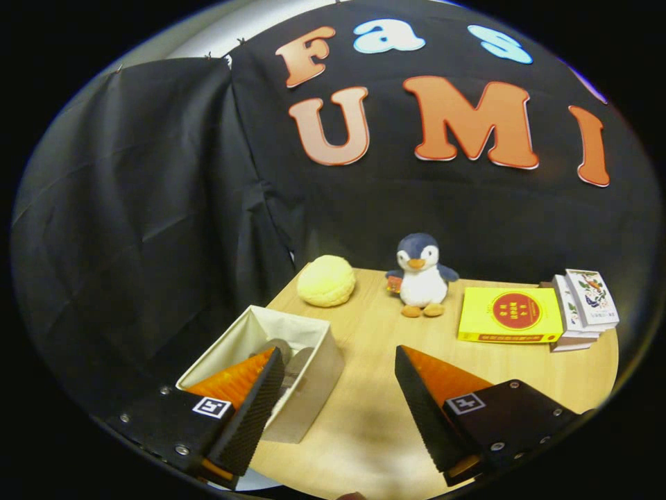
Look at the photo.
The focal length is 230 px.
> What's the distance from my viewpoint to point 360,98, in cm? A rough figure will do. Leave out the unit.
57
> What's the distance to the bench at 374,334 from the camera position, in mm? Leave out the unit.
504
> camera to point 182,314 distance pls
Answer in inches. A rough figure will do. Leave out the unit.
29
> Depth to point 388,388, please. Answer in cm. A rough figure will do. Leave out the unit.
36
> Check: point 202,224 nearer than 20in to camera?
No
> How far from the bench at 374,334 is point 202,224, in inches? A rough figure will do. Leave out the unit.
31
